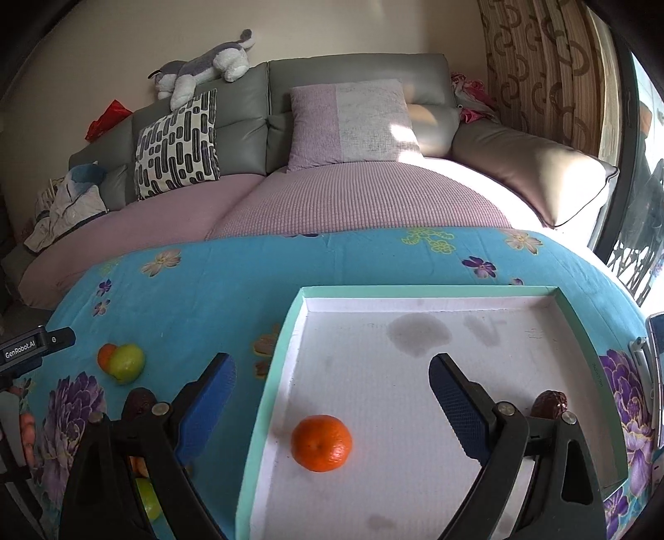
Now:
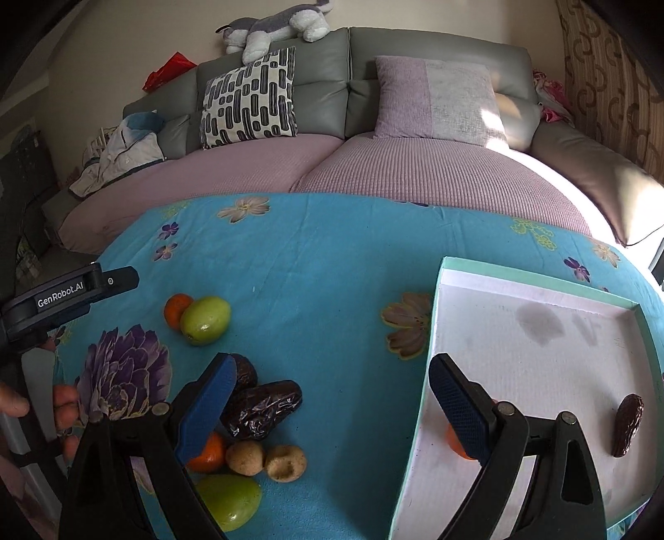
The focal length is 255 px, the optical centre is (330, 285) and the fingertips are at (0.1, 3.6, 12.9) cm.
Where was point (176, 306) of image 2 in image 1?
[105, 354]
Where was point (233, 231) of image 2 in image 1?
[151, 284]
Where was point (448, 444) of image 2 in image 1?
[301, 456]
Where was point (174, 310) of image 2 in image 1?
[104, 357]
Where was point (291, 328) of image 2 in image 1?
[185, 364]
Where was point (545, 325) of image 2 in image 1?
[424, 334]
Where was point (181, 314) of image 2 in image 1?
[108, 360]
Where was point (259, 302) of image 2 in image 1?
[165, 345]
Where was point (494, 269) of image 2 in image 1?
[359, 290]
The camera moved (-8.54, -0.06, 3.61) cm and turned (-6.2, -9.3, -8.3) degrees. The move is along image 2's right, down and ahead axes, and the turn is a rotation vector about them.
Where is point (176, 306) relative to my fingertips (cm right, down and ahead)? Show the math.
In image 1: (105, 354)
Lens distortion: too large to triangulate
Depth by eye ≈ 20.7 cm
Right of the camera ≈ -14.5 cm
Down from the camera ≈ 2.0 cm
From the fingertips = (right, down, depth) - fingertips = (-14.5, 2.0, 20.7) - (0.1, 3.6, 12.9) = (-14.6, -1.6, 7.8) cm
Between the fingers? no
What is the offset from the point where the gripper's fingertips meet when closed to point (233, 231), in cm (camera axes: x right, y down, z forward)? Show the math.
In image 1: (151, 284)
Lens distortion: too large to triangulate
Depth by eye ≈ 32.9 cm
Right of the camera ≈ -13.5 cm
Down from the camera ≈ -7.6 cm
From the fingertips = (right, down, depth) - fingertips = (-13.5, -7.6, 32.9) - (0.1, 3.6, 12.9) = (-13.6, -11.2, 20.0) cm
Between the fingers? no
